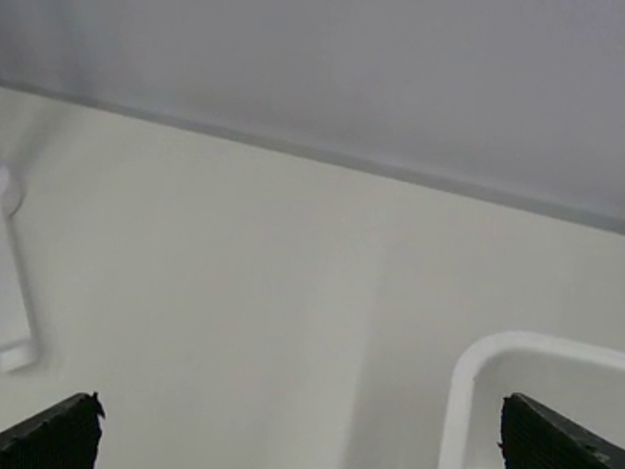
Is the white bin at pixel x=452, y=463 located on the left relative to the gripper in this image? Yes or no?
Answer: no
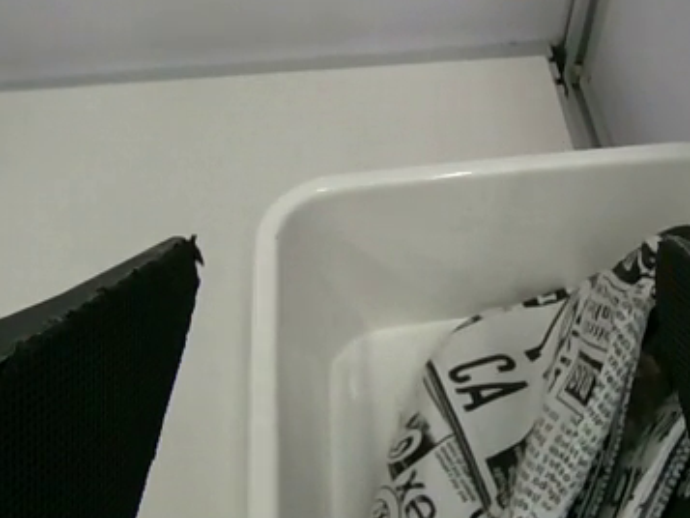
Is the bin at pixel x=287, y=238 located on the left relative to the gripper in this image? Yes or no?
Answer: yes
